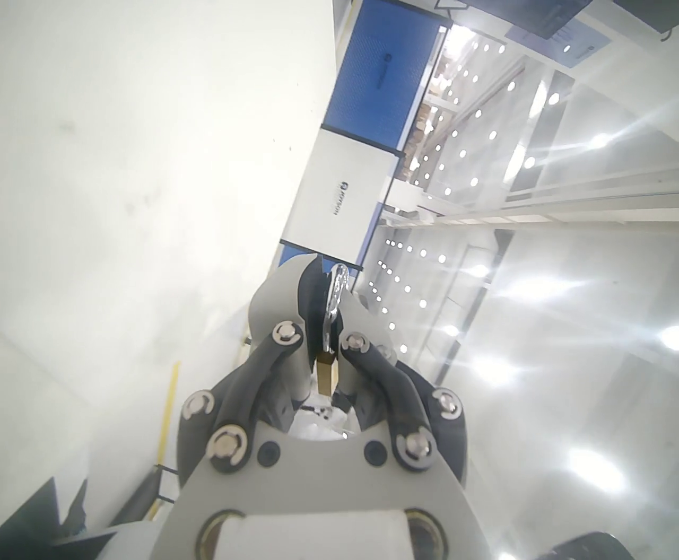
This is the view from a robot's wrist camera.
the point at 266,221 range from camera	52.2 cm
the point at 542,333 depth (from camera)	345.4 cm
the point at 484,338 to the point at 542,333 straight line	105.4 cm
the point at 321,24 vs the point at 255,125 closest	the point at 255,125
sensor-to-point at 94,73 distance	11.4 cm
